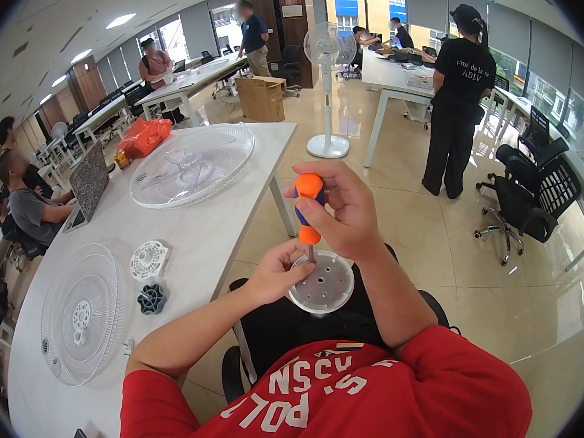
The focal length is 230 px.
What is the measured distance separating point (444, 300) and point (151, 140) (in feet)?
6.002

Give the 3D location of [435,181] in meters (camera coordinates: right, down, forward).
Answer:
(1.192, -0.311, 1.577)

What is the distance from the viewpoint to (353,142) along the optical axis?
2.064 metres

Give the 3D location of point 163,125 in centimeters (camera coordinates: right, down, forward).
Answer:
(-64.9, -47.5, 93.3)

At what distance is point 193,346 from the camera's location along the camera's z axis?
0.938 ft

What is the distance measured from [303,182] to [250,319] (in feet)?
1.584

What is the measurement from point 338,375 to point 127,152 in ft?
3.992

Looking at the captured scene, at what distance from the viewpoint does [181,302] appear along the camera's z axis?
41.4cm

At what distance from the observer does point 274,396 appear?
24.8 centimetres

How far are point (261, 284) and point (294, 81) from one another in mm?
4373

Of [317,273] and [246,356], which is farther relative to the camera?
[246,356]

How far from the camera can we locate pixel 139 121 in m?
1.023

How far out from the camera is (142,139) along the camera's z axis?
0.864 meters

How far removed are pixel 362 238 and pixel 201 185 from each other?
54.7 centimetres

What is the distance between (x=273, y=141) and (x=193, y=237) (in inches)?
17.98

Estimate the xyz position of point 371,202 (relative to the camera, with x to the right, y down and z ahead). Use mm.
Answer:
(84, -17, 229)

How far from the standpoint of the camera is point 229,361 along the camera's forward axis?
0.504m

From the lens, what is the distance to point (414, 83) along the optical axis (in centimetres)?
143.0

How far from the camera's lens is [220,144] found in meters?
0.772
